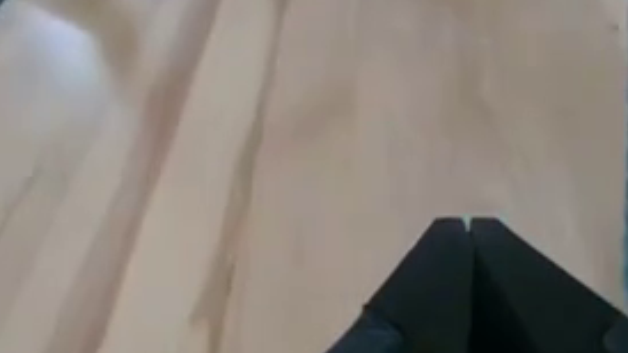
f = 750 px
Of the spot at (5, 95) and the spot at (413, 273), which sits deeper in the scene?
spot at (5, 95)
Is the camera closer to the spot at (150, 193) than to the spot at (601, 264)? Write 1 for yes and 0 for no.
0
Tell me by how much the spot at (395, 14) is farther from the camera than the spot at (480, 280). Report lengths in centimetres. Just the number.
35.3
Estimate the real-world distance between the spot at (480, 280) and the spot at (150, 193). Report lengths in centimetres. Just the number.
29.5
How far does the camera sit from the spot at (81, 294) in centimetres? Just the number.
32.3
how far the spot at (81, 294) from the spot at (395, 14)
Report lengths in centimetres. Just the number.
23.4
